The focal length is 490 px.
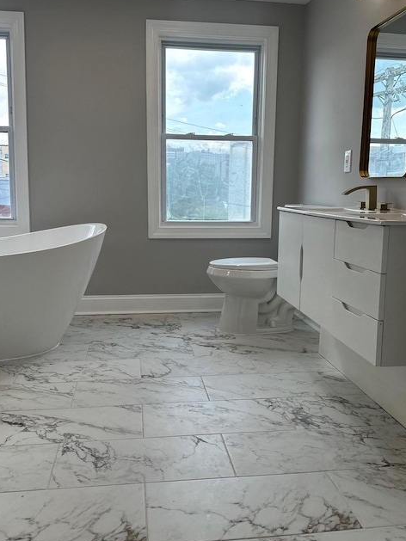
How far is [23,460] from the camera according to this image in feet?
5.96

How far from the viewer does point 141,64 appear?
360cm

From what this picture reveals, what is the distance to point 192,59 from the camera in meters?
3.74

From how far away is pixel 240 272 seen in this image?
318 cm

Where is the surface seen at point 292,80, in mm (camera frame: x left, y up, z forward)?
(-697, 1476, 3783)

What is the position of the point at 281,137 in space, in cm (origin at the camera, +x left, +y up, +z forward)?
(-62, 105, 385)

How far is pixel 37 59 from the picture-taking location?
3506mm

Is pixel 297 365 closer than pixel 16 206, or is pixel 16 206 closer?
pixel 297 365

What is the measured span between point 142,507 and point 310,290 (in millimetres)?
1284

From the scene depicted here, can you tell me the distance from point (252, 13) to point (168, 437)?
10.3ft

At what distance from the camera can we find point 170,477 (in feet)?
5.67

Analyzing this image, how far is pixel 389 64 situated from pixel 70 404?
2300mm

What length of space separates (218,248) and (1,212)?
1.69 metres

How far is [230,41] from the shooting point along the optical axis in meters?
3.70

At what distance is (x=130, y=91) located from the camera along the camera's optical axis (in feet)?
11.9

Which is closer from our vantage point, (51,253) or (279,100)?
(51,253)

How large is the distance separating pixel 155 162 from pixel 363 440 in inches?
98.7

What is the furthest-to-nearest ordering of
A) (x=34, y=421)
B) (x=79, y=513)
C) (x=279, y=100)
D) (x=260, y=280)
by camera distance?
(x=279, y=100) > (x=260, y=280) > (x=34, y=421) > (x=79, y=513)

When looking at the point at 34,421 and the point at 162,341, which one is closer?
the point at 34,421

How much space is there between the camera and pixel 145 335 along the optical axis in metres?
3.33

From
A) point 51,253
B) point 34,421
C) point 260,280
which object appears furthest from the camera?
point 260,280

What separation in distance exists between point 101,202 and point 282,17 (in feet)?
6.43

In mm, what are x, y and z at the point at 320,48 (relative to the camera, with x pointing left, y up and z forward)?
(-827, 1565, 3432)
